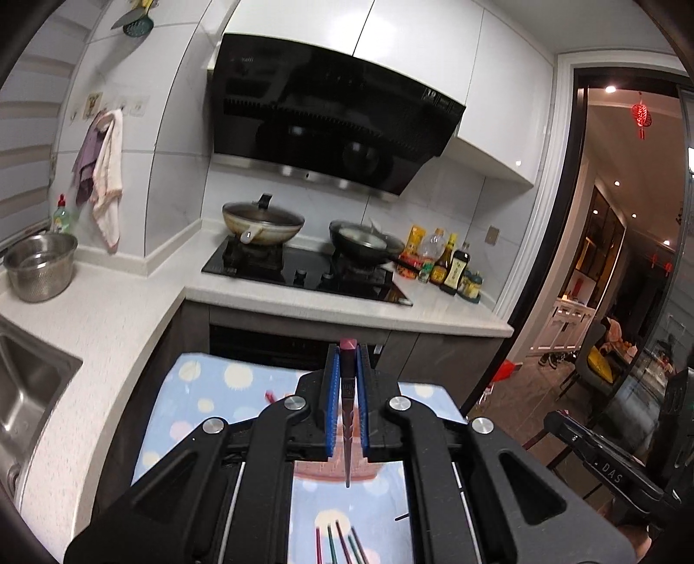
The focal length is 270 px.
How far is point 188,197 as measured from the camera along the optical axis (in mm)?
884

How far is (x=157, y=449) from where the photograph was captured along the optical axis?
281mm

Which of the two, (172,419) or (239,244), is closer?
(172,419)

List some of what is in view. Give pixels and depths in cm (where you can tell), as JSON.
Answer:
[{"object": "pink basket", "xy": [334, 469], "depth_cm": 33.9}, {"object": "dark red chopstick", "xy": [347, 434]}]

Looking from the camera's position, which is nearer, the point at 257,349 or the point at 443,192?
the point at 257,349

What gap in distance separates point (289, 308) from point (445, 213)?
1067mm

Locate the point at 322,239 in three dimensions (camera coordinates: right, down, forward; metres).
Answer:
(-0.122, -0.210, 1.316)

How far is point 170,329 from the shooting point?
0.585 m

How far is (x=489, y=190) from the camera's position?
1312mm

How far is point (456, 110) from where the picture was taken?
77.3 cm

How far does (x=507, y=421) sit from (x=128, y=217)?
2432 millimetres

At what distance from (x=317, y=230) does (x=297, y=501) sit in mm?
1155

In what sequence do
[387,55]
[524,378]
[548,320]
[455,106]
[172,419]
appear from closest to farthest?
[172,419] → [387,55] → [455,106] → [524,378] → [548,320]

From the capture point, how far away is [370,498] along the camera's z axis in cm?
33.4

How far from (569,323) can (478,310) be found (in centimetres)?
282.0

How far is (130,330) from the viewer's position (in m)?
0.422

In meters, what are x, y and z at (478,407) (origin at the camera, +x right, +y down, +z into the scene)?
(0.835, 0.804, 1.416)

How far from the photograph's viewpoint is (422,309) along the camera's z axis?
39.12 inches
